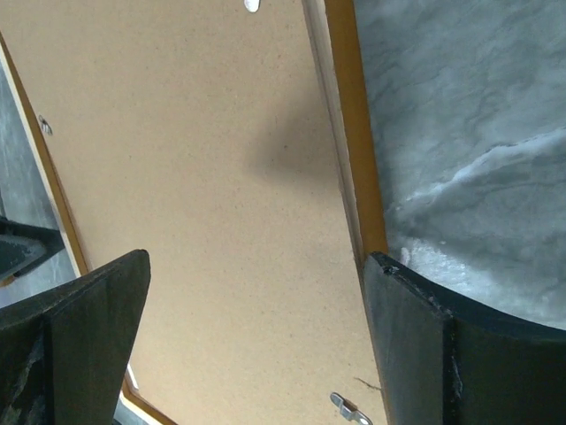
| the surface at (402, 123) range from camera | 0.15 metres |
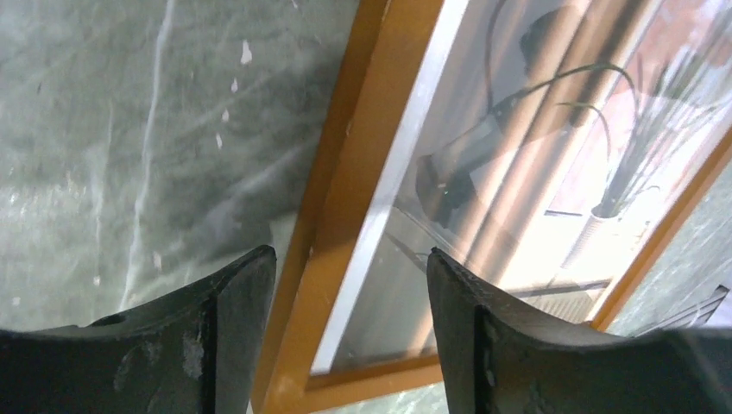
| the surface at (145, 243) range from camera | 0.13 metres |
